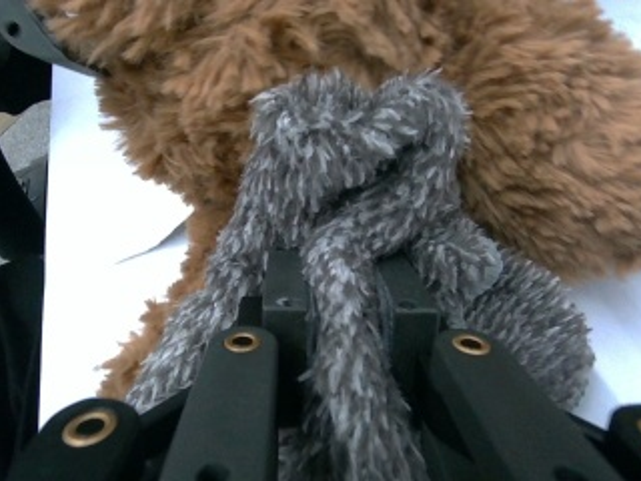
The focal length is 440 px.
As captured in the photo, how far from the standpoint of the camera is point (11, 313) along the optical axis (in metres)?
0.30

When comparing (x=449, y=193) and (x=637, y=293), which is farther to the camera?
(x=637, y=293)

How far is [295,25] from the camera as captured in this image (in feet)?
0.33

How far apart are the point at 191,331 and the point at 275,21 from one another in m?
0.07

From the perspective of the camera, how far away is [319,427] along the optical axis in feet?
0.23

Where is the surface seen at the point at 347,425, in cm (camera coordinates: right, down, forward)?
(0.4, 2.8, 6.5)

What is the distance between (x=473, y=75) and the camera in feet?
0.35

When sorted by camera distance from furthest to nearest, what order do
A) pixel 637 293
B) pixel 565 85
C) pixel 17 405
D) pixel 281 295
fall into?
pixel 17 405 > pixel 637 293 > pixel 565 85 > pixel 281 295

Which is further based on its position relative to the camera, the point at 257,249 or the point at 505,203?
the point at 505,203

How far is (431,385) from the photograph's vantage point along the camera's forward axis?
6.9cm

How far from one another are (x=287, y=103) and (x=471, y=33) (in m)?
0.05

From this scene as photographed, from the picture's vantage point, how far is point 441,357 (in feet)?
0.22

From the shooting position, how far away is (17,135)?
1497mm

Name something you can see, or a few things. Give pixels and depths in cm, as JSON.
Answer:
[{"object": "brown plush", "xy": [265, 61], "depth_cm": 10.1}]

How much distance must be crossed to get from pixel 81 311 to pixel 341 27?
0.17 metres

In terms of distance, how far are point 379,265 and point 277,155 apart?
0.098ft

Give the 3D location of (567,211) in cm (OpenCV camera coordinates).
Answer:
(5.7, -0.7, 10.5)

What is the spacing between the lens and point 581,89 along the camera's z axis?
0.10 m
